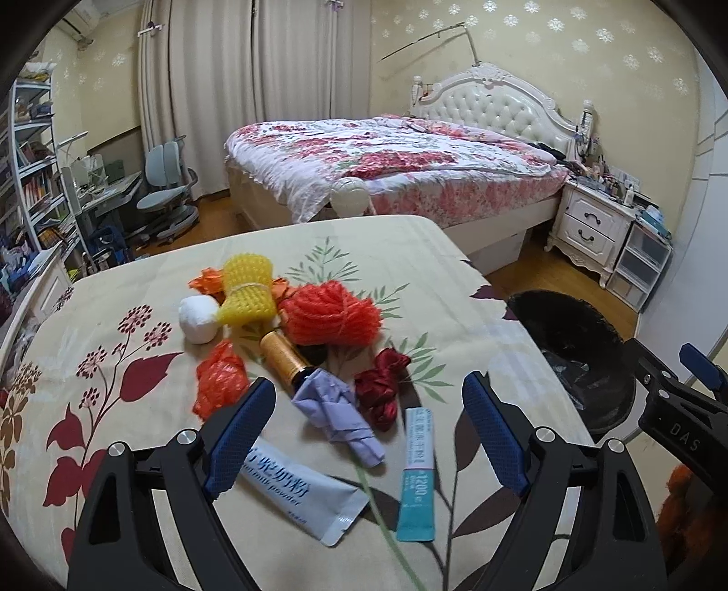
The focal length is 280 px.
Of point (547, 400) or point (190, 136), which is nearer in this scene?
point (547, 400)

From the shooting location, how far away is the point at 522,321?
0.415 m

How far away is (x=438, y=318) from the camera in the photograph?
27.3 centimetres

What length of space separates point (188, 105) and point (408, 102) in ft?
7.614

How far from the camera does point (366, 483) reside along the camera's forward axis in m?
0.155

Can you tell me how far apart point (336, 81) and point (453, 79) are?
1260 mm

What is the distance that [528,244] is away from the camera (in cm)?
170.2

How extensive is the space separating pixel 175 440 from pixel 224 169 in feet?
9.698

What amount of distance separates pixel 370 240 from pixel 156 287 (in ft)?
1.043

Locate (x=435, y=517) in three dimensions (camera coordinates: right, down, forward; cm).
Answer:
(4.4, 13.4, 13.6)

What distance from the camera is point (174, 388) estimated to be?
19.8 centimetres

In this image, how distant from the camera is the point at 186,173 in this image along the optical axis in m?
1.849

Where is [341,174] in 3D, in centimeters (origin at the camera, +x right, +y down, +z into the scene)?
(-6.0, -33.3, 65.1)

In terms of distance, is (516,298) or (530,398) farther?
(516,298)

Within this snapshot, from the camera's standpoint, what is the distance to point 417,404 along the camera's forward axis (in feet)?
0.659

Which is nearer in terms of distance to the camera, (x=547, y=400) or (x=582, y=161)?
(x=547, y=400)

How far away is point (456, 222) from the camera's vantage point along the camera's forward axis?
0.939 m
